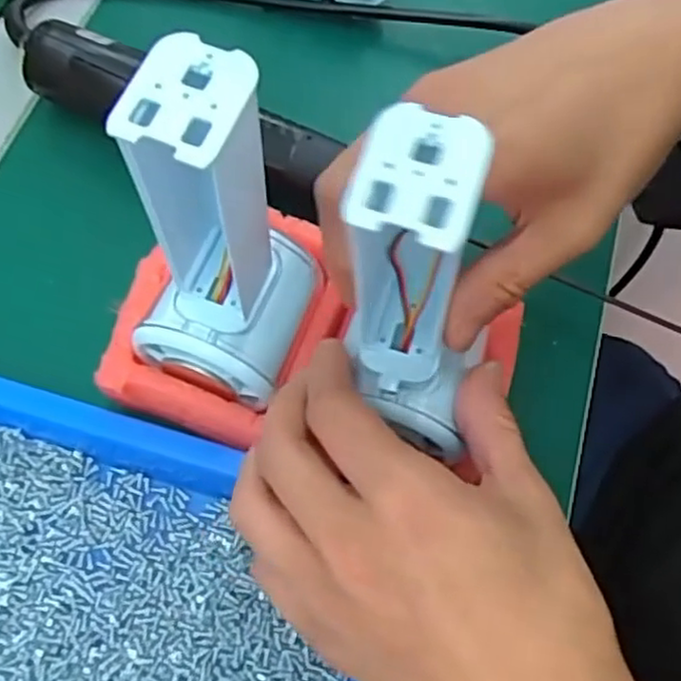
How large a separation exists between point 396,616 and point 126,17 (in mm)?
350

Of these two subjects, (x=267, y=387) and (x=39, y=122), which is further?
(x=39, y=122)

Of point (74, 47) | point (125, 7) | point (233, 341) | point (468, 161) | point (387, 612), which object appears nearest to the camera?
point (468, 161)

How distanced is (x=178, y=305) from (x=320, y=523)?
92 mm

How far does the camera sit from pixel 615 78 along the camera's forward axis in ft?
0.67

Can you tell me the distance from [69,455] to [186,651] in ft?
0.29

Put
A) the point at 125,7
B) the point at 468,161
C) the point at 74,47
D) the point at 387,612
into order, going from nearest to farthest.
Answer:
the point at 468,161, the point at 387,612, the point at 74,47, the point at 125,7

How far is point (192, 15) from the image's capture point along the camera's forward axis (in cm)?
39.4

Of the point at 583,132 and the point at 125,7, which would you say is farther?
the point at 125,7

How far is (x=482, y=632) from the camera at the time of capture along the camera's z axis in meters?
0.18

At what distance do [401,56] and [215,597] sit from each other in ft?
0.99

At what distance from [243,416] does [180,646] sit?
8.6cm

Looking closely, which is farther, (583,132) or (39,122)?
(39,122)

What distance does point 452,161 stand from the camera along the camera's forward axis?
15.2cm

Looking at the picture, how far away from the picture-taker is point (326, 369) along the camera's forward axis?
0.792 ft

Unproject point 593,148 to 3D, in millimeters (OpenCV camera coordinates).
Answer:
(71, -54, 201)

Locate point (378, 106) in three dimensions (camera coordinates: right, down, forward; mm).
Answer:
(22, -140, 424)

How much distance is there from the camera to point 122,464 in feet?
0.93

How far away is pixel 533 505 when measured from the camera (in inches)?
8.14

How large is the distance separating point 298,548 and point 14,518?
0.13 metres

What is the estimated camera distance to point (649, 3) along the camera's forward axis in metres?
0.22

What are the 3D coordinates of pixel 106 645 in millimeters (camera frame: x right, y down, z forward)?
(-85, 110, 257)

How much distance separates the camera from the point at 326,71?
1.359 ft
